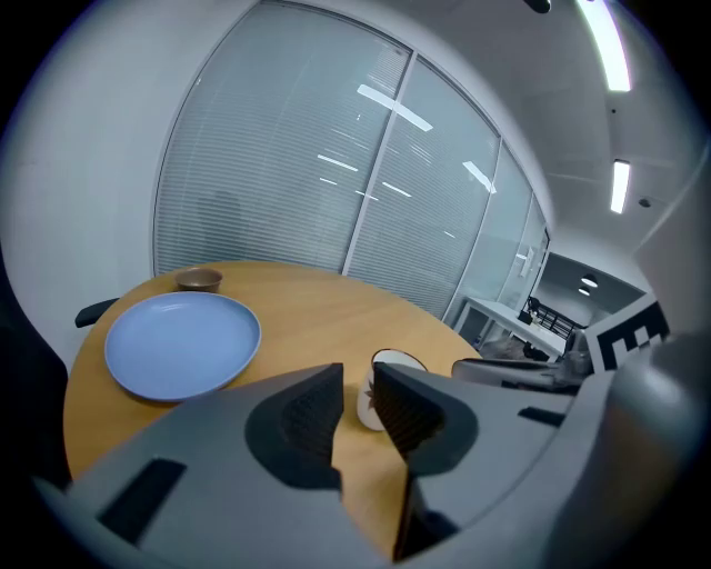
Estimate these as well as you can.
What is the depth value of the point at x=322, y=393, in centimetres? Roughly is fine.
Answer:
7 cm.
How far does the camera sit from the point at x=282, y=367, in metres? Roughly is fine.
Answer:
0.23 m.
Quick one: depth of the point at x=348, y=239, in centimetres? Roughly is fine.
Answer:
88 cm.
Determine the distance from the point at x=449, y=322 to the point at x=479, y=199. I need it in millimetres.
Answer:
1103 mm.
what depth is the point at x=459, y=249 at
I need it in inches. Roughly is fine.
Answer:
46 in.
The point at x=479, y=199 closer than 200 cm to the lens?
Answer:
Yes.
